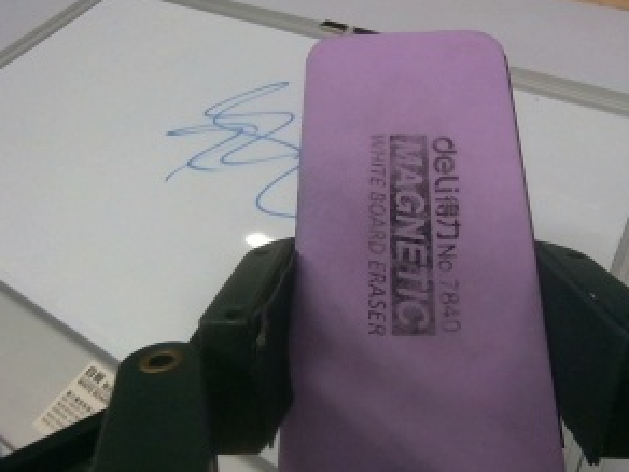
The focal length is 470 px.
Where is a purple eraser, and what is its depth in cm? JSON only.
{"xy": [421, 429], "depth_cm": 8.1}
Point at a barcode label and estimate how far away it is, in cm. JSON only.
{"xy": [82, 399], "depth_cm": 18.4}
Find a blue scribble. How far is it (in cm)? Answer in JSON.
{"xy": [246, 145], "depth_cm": 26.6}
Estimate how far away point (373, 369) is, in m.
0.084
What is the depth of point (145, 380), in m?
0.062
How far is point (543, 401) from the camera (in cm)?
8.1
